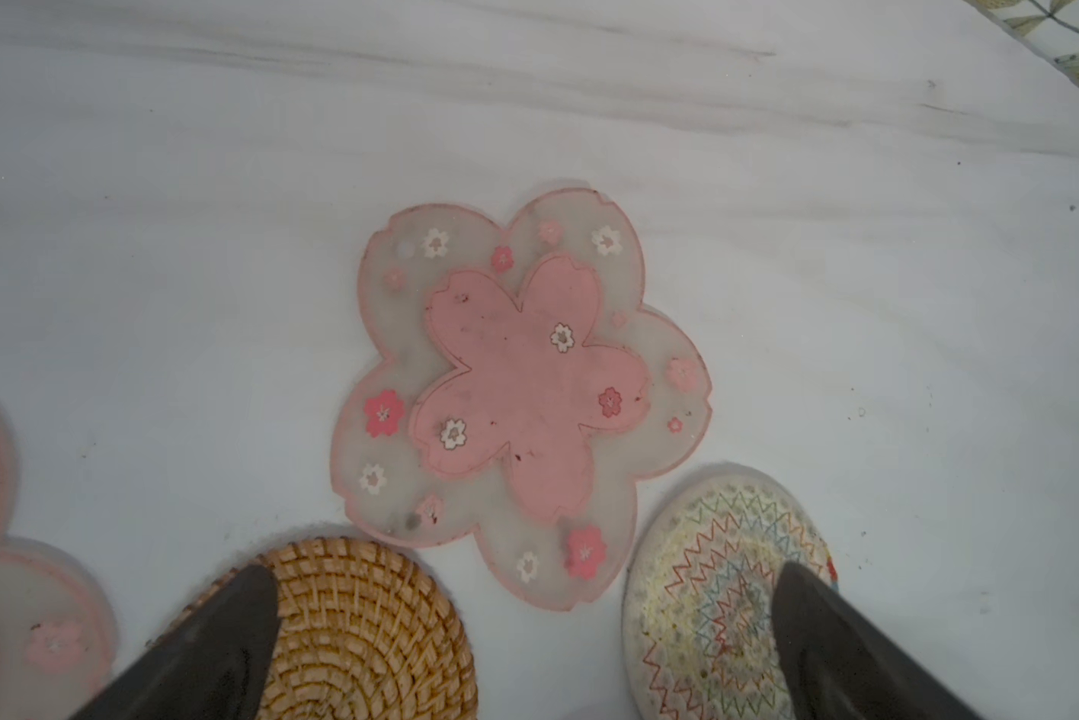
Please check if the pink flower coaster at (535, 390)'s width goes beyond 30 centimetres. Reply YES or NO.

NO

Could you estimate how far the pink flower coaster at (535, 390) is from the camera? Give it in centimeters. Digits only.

20.5

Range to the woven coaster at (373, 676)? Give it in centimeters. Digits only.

17.1

